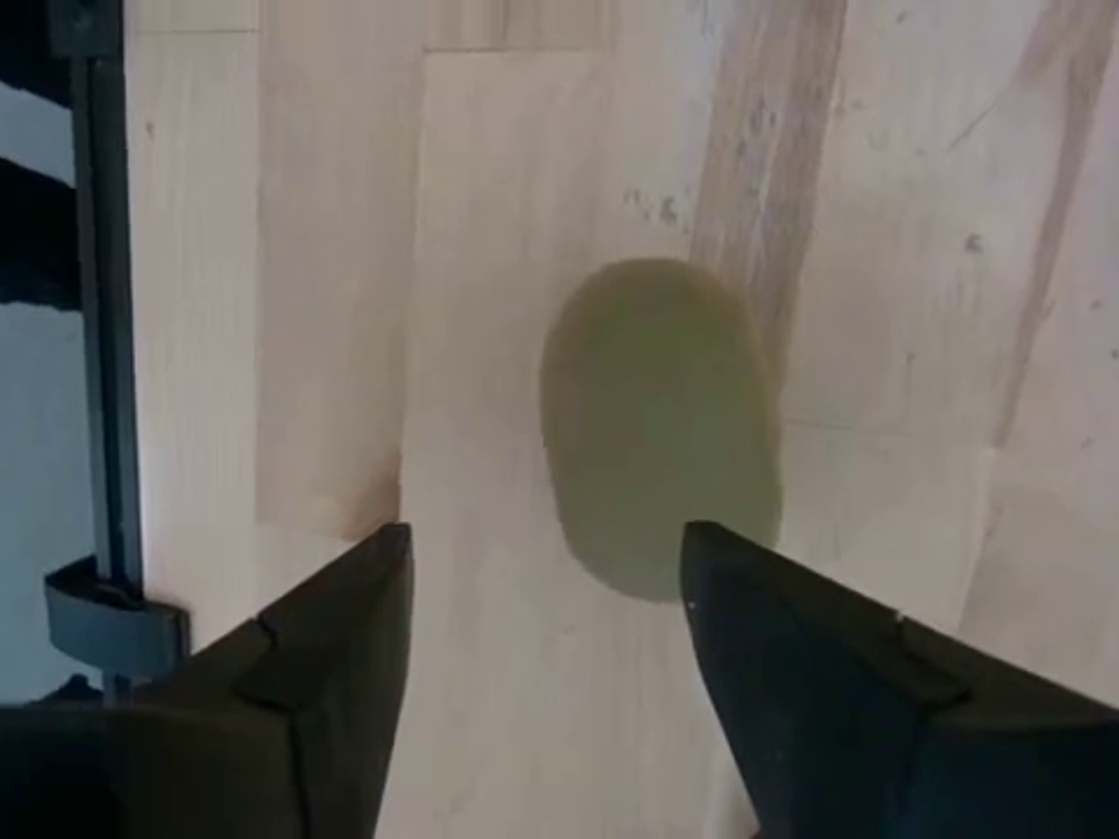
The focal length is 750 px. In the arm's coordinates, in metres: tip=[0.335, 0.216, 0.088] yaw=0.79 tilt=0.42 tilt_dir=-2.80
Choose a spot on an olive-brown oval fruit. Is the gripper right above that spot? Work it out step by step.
Olive-brown oval fruit: at (660, 432)
Spot straight below the gripper: (608, 480)
Error right in the picture ≈ 0.009 m
Error up in the picture ≈ 0.011 m
Picture right, in the arm's axes = (cos(yaw), sin(yaw)) = (cos(0.79), sin(0.79)) = (0.704, 0.710)
Picture up, in the arm's axes = (-sin(yaw), cos(yaw)) = (-0.710, 0.704)
Move = error right · picture right + error up · picture up = 0.009 · (0.704, 0.710) + 0.011 · (-0.710, 0.704) = (-0.001, 0.014) m
Goal = tip + move = (0.335, 0.216) + (-0.001, 0.014) = (0.334, 0.230) m
Length of the move = √((-0.001)² + 0.014²) = 0.014 m
Lined up (within 0.02 m)? 0.014 < 0.02, so yes
